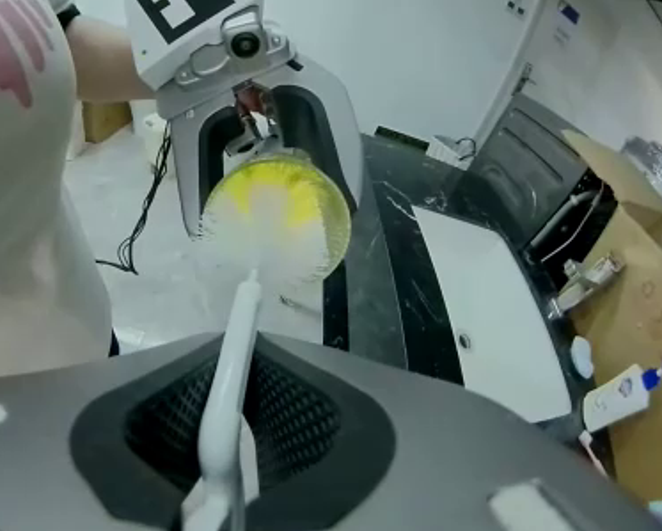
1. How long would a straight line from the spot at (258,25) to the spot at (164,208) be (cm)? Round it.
148
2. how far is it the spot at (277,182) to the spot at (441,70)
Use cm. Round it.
246
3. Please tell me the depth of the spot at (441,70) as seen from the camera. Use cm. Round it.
184
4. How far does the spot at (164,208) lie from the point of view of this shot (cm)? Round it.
128
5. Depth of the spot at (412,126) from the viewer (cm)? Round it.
218
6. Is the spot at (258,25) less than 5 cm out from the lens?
no
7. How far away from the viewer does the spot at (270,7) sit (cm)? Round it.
138
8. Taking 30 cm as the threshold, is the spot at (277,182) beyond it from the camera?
no
